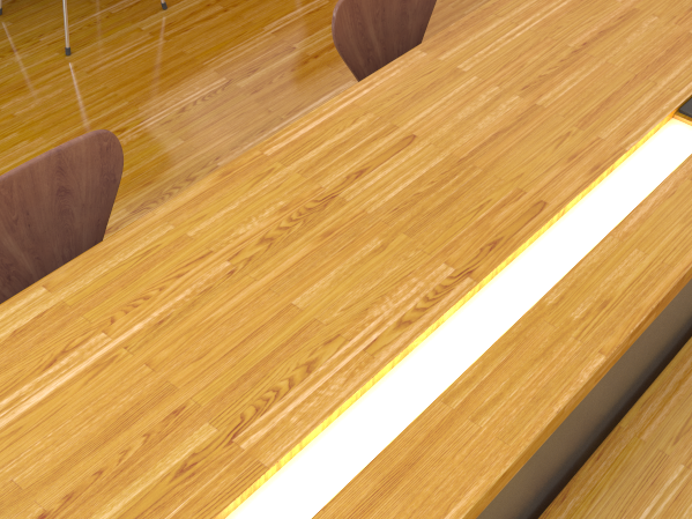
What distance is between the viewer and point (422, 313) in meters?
1.61

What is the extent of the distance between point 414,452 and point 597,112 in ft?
3.07

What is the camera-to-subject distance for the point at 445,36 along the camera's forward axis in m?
2.24

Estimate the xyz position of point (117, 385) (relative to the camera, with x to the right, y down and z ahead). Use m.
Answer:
(-0.33, 0.18, 1.47)

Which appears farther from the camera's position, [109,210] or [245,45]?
[245,45]

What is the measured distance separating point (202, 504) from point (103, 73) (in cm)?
212

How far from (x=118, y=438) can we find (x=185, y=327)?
224 millimetres

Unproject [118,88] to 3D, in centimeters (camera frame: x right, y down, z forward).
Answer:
(-69, -52, 311)

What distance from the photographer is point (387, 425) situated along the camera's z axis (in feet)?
4.81

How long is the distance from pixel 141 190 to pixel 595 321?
4.94ft

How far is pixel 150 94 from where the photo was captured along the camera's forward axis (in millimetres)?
3091

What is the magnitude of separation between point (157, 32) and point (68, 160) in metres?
1.71

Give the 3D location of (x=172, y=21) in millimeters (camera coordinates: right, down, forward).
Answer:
(-579, -795, 3414)

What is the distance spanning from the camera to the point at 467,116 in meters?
2.02

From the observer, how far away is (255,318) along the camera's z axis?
1582mm

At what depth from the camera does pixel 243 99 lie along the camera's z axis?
309 cm

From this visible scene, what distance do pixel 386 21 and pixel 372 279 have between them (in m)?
0.87

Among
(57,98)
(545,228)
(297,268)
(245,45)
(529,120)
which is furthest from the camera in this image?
(245,45)

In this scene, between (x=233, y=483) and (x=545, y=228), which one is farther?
(x=545, y=228)

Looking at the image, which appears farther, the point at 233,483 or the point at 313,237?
the point at 313,237

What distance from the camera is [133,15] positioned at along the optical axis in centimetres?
343

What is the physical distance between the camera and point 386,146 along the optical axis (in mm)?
1929

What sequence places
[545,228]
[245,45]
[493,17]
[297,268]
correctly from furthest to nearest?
[245,45]
[493,17]
[545,228]
[297,268]
